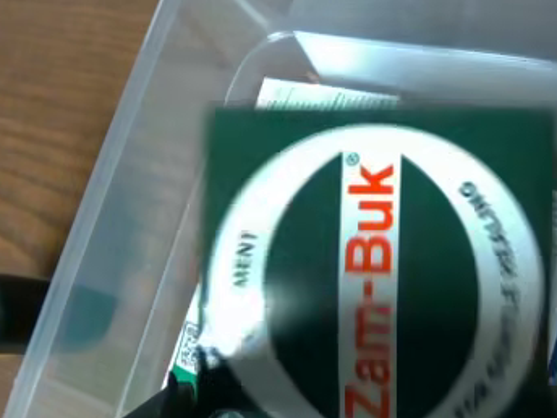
[request] What's the depth to the spot at (311,193), in inches? Just the number.
[reply] 3.4
[request] Find which of the spot at (112,83) and the spot at (0,17) lies farther from the camera.
[reply] spot at (0,17)
[request] Next: the spot at (72,125) or the spot at (287,308), which is closer to the camera?
[reply] spot at (287,308)
[request] Please determine how far apart the spot at (112,83) and the spot at (311,193) are. Answer in inches. Just the number.
[reply] 9.3
[request] Give the depth of the spot at (416,230) relative to the camera. Answer in inches. Just the number.
[reply] 3.2
[request] Report the point-to-point distance between the spot at (0,17) and the spot at (416,230). Answer in inches. Just the number.
[reply] 13.4
[request] Check whether the distance from the camera to the spot at (541,250) is below 1 in. Reply YES or NO.
[reply] NO.
